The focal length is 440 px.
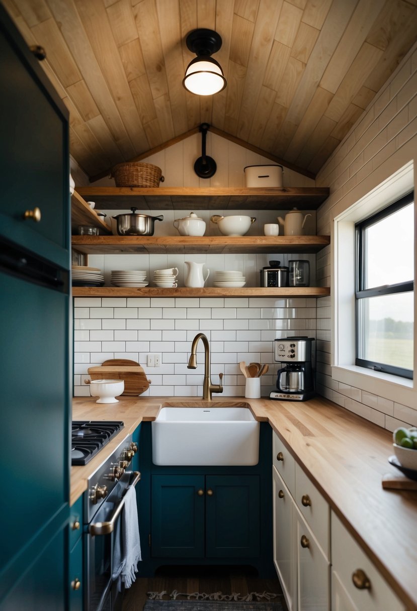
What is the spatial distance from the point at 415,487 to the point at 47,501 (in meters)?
1.04

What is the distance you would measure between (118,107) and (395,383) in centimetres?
207

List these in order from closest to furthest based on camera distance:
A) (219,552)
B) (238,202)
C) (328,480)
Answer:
(328,480) < (219,552) < (238,202)

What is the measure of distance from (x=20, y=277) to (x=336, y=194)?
2154 mm

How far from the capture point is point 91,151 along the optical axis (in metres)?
2.81

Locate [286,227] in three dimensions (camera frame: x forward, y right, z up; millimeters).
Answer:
(2910, 516, 517)

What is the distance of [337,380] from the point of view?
2619mm

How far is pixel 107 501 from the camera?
1.72 meters

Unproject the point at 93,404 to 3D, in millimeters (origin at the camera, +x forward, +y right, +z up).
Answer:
(2742, -718, -619)

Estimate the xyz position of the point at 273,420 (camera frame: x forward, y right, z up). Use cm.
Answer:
(228, 34, -60)

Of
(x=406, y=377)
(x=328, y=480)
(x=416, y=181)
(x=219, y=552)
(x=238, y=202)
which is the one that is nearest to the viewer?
(x=328, y=480)

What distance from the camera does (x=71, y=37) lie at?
1897mm

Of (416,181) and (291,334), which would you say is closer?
(416,181)

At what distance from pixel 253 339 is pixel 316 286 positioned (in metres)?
0.59

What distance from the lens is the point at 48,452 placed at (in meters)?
1.16

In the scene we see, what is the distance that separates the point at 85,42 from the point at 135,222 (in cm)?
105

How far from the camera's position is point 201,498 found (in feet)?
8.06

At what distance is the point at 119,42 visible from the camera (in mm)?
2062

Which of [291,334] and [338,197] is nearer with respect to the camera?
[338,197]

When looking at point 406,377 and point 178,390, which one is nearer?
point 406,377

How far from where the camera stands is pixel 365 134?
7.11ft

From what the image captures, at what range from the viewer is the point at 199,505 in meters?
2.46

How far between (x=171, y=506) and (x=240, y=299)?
142cm
